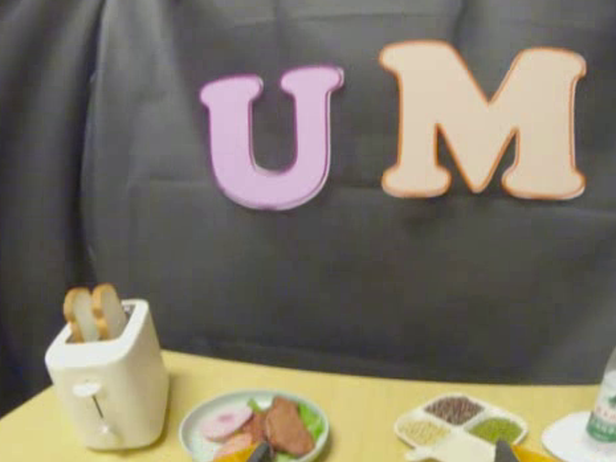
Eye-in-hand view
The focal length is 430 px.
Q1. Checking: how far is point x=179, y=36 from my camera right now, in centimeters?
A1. 82.6 centimeters

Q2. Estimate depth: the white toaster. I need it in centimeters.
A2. 47.6 centimeters

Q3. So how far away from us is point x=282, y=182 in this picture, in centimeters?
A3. 78.9 centimeters

